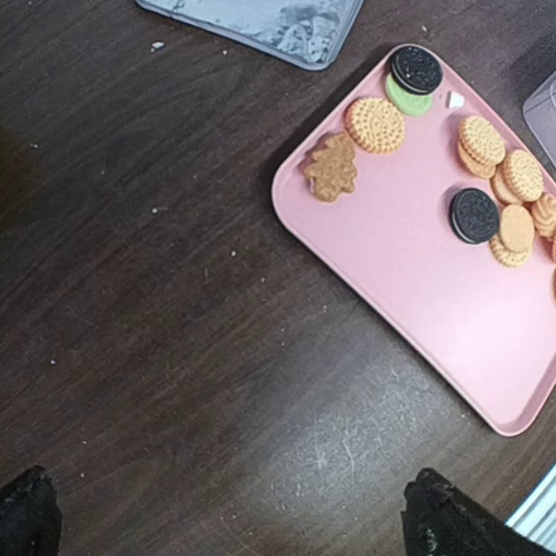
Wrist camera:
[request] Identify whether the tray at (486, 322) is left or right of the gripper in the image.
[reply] right
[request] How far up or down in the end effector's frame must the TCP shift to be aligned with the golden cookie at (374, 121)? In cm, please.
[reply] up 7.5
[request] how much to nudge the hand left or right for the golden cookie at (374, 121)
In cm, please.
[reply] right 11.0
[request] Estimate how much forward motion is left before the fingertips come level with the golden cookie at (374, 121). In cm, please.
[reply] 26.2
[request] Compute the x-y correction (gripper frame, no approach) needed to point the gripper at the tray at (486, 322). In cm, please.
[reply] right 21.1, then down 7.1
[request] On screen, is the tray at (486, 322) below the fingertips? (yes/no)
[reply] No
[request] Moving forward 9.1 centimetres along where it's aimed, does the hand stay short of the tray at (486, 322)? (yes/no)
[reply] Yes
